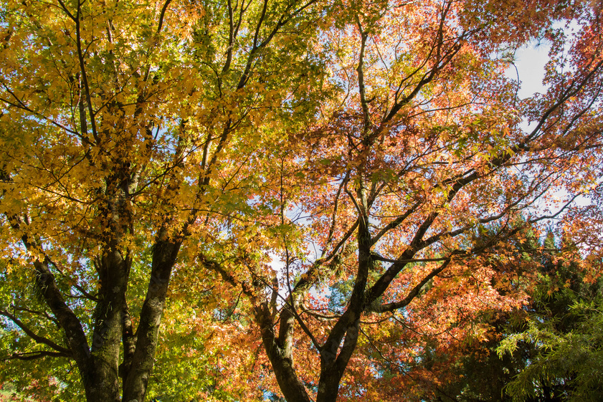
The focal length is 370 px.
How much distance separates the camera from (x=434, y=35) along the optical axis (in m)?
6.05

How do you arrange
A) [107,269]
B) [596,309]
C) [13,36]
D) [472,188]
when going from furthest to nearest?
[596,309]
[472,188]
[107,269]
[13,36]

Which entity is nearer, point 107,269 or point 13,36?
point 13,36

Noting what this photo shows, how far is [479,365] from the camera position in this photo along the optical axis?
12.1 metres

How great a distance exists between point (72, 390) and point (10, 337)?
6.01ft

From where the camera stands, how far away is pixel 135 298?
368 inches

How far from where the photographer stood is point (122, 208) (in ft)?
17.2

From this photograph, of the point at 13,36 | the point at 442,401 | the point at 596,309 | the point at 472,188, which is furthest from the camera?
the point at 442,401

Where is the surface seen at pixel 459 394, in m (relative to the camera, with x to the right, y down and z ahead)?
(5.29, 6.48, 12.46)

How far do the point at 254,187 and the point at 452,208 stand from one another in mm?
3742

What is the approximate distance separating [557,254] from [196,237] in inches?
247

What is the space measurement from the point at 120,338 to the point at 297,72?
440 cm

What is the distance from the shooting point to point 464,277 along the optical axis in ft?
21.2

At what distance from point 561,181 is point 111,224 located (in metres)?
7.21

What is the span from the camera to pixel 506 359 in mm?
11489

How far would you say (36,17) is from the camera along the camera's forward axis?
4.36 metres

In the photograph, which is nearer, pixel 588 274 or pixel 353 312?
pixel 353 312

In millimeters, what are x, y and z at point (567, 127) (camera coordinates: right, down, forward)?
(4228, -1175, 5850)

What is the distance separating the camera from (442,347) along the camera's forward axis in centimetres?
934

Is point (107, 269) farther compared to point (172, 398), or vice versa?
point (172, 398)

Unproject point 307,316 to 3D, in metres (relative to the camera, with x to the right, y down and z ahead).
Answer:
(0.15, 2.58, 8.36)

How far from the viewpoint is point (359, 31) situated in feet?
23.3

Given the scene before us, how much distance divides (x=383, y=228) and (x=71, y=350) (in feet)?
16.2
